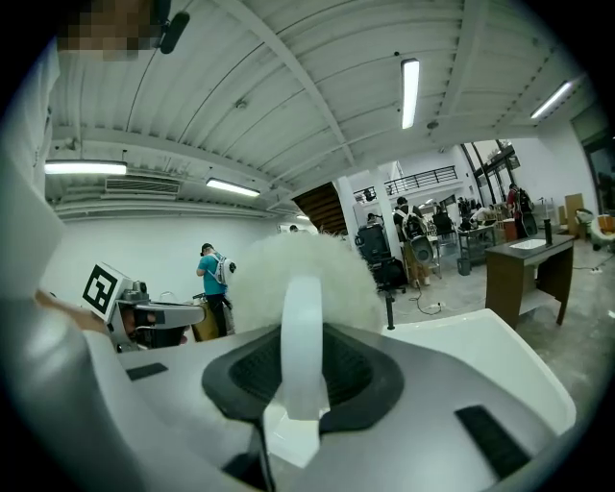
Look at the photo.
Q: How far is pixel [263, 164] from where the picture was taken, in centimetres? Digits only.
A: 236.0
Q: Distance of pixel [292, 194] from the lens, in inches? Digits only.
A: 136.3
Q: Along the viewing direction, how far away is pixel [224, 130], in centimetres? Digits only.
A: 136.5
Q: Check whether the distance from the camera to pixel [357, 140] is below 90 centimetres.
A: No.
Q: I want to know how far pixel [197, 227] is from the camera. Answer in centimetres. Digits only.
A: 291.1
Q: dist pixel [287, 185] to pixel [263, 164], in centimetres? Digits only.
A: 102.9
